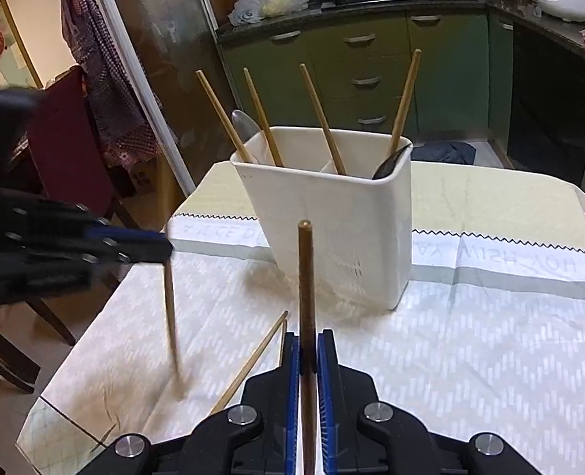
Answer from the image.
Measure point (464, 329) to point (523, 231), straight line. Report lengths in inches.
Best guess: 6.3 inches.
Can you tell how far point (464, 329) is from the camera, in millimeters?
That's 297 millimeters.
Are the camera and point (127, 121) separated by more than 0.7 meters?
yes
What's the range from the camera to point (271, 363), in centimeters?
The camera is 32.8 centimeters from point (271, 363).
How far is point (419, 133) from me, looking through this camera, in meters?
Looks like 1.798 meters.
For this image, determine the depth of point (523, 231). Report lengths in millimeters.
360 millimeters, roughly.
